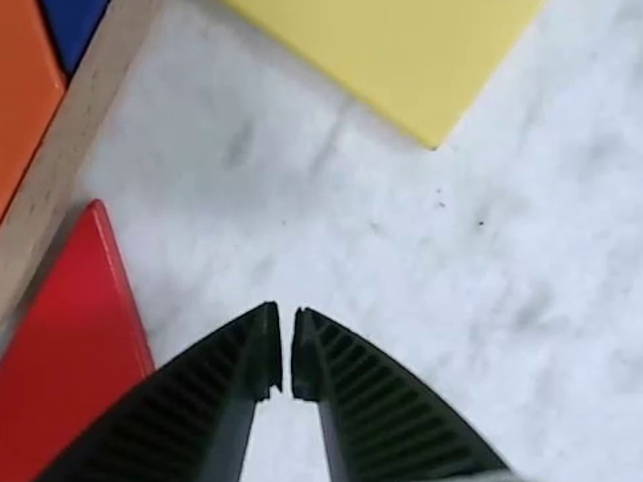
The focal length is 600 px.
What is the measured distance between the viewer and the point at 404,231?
0.506 ft

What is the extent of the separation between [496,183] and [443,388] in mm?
56

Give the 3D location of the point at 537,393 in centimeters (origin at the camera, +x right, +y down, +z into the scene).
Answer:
(5.8, 4.1, 16.8)

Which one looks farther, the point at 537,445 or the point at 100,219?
the point at 537,445

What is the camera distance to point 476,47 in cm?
14.1

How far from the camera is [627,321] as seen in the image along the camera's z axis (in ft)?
0.55

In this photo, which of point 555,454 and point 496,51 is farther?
point 555,454

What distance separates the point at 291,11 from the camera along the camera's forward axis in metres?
0.13

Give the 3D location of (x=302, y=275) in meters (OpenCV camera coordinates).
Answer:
(-0.005, 0.009, 0.153)

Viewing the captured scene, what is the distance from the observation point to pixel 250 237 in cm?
14.9

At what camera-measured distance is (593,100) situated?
0.15 metres

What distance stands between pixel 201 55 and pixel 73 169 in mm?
39

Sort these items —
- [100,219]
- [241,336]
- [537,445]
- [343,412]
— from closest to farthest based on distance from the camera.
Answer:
[343,412] → [241,336] → [100,219] → [537,445]

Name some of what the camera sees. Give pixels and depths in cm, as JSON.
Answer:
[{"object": "red triangle", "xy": [49, 384], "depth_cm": 14.6}, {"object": "yellow triangle", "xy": [408, 9], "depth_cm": 13.7}]

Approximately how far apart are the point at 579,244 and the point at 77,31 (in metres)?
0.13

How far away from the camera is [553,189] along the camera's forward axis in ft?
0.51

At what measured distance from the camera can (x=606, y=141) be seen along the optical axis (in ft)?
0.51

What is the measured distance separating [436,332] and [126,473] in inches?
3.79
